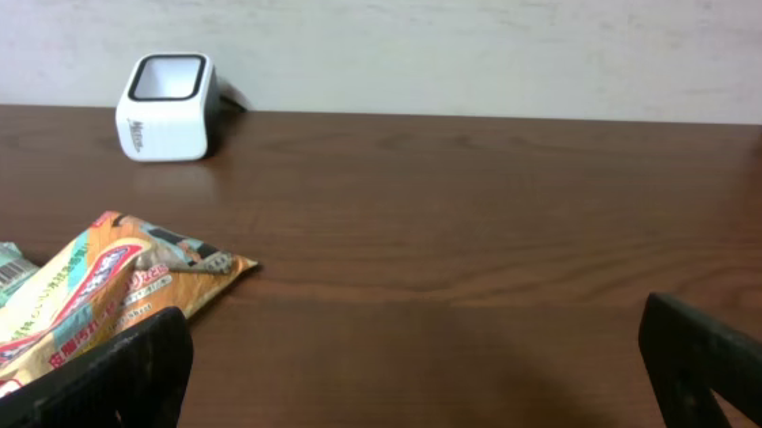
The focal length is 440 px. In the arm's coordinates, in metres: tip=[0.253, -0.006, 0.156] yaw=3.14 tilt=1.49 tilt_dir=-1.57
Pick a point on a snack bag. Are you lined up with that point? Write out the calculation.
Snack bag: pixel (131, 269)
Going straight down, the gripper lands: below the image
Gap right in the image ≈ -0.173 m
Gap up in the image ≈ 0.149 m
Image right, in the arm's axes = (cos(yaw), sin(yaw)) = (cos(3.14), sin(3.14)) = (-1.000, 0.002)
Image up, in the arm's axes = (-sin(yaw), cos(yaw)) = (-0.002, -1.000)
Move = gap right × image right + gap up × image up = -0.173 × (-1.000, 0.002) + 0.149 × (-0.002, -1.000) = (0.173, -0.149) m
New position = tip + move = (0.253, -0.006) + (0.173, -0.149) = (0.426, -0.155) m
Distance to move = √(0.173² + (-0.149)²) = 0.228 m
Lined up (within 0.02 m)? 0.228 ≥ 0.02, so no
